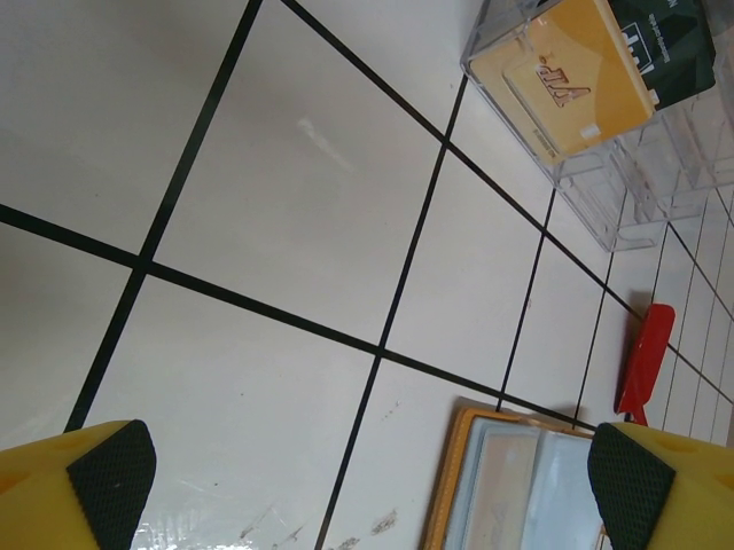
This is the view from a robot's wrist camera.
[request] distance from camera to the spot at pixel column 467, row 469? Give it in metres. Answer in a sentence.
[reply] The spot at pixel column 467, row 469 appears at a camera distance of 0.221 m.
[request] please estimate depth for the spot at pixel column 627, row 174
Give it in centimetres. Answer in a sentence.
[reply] The spot at pixel column 627, row 174 sits 34.1 cm from the camera.
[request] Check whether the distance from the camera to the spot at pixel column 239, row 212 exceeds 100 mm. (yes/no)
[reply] Yes
